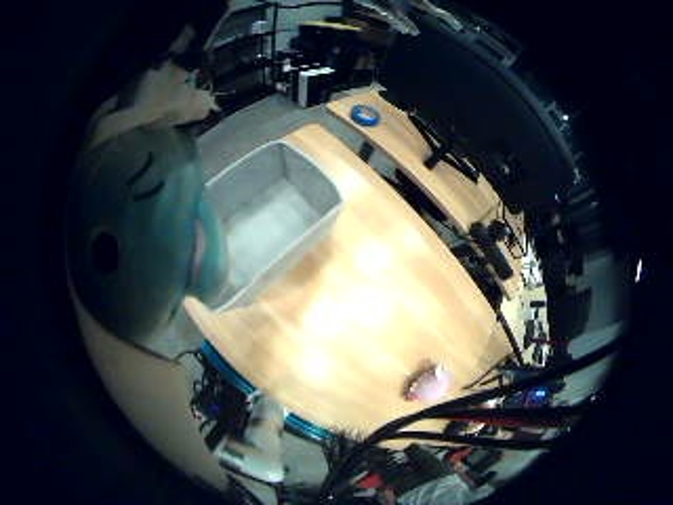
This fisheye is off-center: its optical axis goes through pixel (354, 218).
Along the viewing direction, how far away is the spot at <394, 228> (inches)? No need to be exact. Write numbers in words. Twenty inches.
Give me the difference in range between the spot at <467, 196> and the spot at <402, 339>, the first being farther. (Unit: inches) No need to be exact. Write numbers in words. Six inches.
So how far is the spot at <266, 289> from the spot at <266, 135> (inches)? No need to be exact. Write numbers in words. Sixty-five inches.
how far away is the spot at <343, 304> from the camera in this shot
(Unit: inches) No need to be exact. Write numbers in words. Sixteen inches.
So how far away from us is the spot at <312, 335> in this picture (inches)? No need to be exact. Write numbers in words. Fourteen inches.
Let me know the depth of the spot at <266, 135>. (Unit: inches) No need to be exact. Write numbers in words. Fifty-four inches.
In this photo, does the spot at <266, 289> lie less than 8 inches from the point the shot was taken from? Nope.
